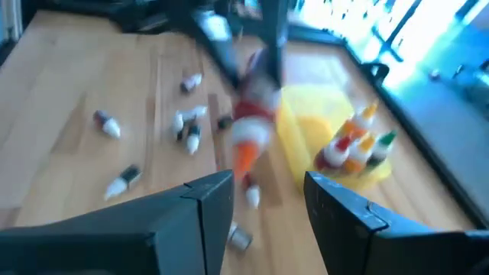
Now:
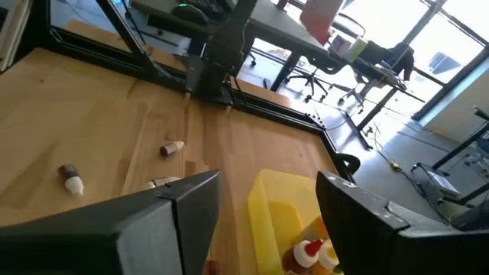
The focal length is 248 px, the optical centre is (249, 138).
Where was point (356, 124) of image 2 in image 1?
[385, 38]
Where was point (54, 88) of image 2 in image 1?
[67, 46]
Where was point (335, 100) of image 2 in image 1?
[360, 14]
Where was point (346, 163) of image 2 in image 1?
[373, 72]
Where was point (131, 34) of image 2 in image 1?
out of view
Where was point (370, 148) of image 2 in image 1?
[402, 61]
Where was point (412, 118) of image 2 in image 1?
[454, 16]
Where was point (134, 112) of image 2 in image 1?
[147, 56]
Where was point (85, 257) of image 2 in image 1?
on the gripper
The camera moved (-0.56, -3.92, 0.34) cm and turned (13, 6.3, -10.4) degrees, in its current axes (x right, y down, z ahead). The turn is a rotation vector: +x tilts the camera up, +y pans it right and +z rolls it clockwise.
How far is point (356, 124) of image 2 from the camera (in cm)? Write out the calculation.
Match in image 1: (385, 38)
Lens distortion: small
With the camera's turn undone = (385, 38) rotated by (-13, -6.3, 10.4) degrees = (355, 123)
Disparity in x = 355 - 356 = -1 px, too small to triangulate
Depth: about 348.7 cm
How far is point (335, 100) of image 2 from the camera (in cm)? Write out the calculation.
Match in image 1: (360, 14)
Lens distortion: small
With the camera's turn undone = (360, 14) rotated by (-13, -6.3, 10.4) degrees = (335, 98)
Disparity in y = 98 - 100 = -2 px, too small to triangulate
Depth: about 379.5 cm
